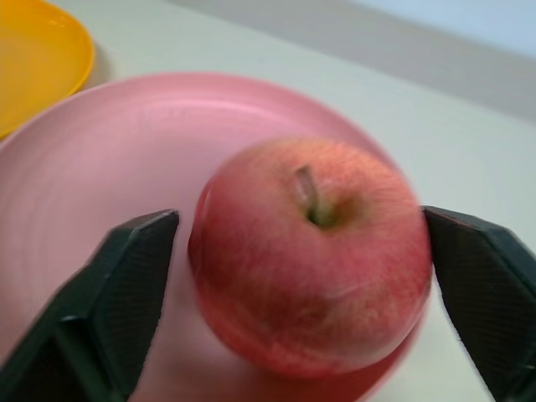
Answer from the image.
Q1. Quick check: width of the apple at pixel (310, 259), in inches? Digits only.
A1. 2.5

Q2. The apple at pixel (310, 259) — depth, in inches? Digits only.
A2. 3.0

